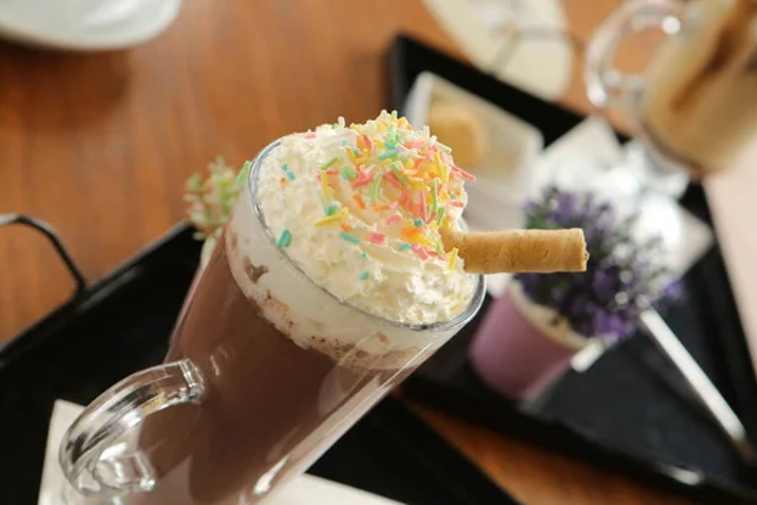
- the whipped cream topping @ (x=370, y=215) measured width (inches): 2.4
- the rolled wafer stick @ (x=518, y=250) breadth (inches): 0.5
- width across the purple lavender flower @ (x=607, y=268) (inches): 2.8
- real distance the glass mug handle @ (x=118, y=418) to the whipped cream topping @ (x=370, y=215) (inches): 4.3
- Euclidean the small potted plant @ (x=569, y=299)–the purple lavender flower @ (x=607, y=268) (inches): 0.9
